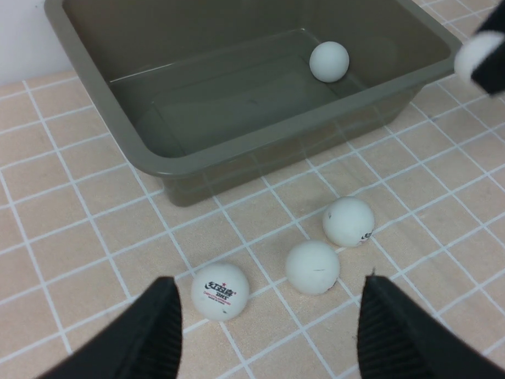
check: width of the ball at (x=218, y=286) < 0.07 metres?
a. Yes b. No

a

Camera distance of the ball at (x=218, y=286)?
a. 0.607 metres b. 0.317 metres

b

